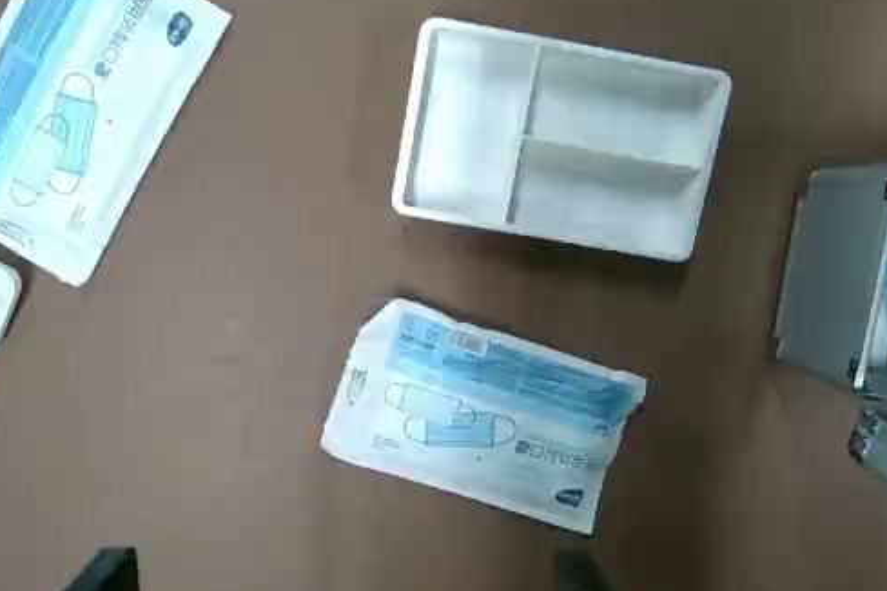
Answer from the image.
- the partition seen at (563, 140) width (real): 14.6 cm
- length of the partition seen at (563, 140): 23.6 cm
- more distant: the kit seen at (877, 307) or the partition seen at (563, 140): The partition
